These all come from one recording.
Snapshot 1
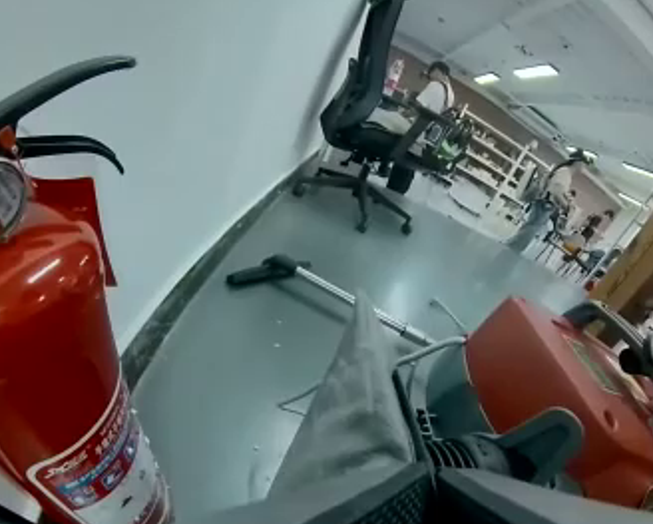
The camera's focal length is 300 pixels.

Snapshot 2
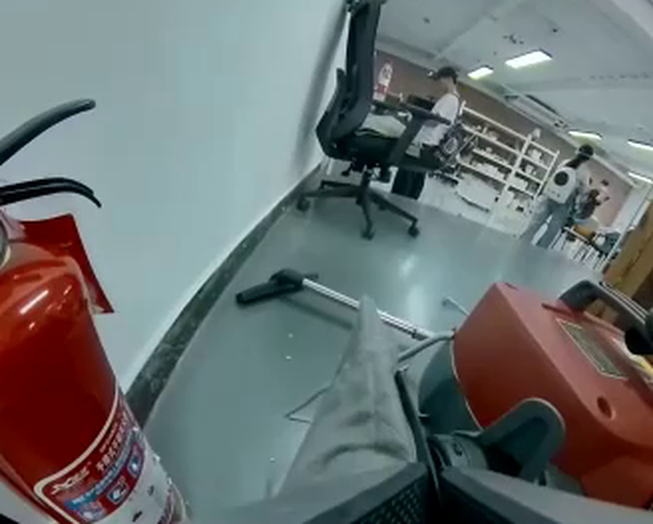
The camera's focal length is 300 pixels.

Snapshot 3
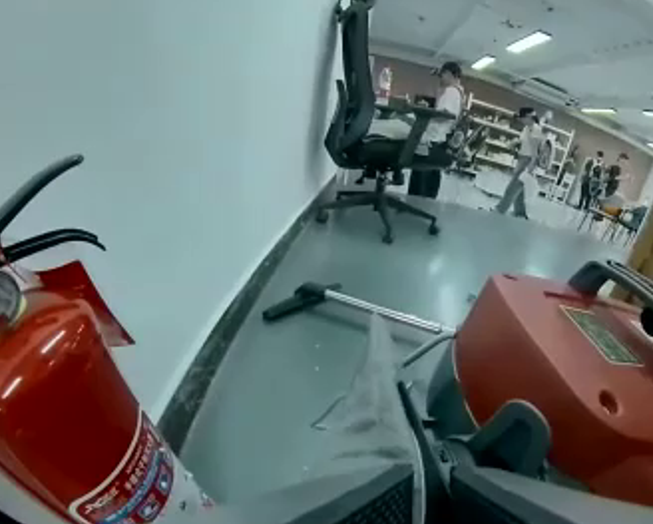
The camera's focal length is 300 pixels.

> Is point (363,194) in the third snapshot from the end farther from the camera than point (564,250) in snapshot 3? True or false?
False.
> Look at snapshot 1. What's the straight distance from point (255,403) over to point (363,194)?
121.6 cm.
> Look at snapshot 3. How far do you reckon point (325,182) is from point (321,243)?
72.9 cm.
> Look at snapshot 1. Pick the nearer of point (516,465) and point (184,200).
Point (516,465).
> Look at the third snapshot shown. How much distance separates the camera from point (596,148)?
386.8 cm.
